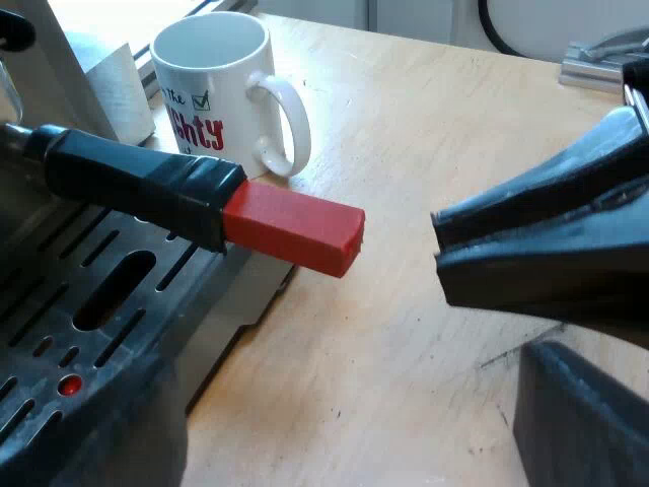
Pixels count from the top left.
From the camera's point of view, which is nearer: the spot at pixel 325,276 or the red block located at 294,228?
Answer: red block located at 294,228
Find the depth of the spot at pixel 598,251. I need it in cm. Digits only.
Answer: 17.2
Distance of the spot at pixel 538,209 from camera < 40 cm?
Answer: yes
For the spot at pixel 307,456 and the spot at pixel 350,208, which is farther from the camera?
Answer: spot at pixel 307,456
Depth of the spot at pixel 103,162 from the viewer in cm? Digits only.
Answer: 22.2
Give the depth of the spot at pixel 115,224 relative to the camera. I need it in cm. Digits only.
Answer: 35.0
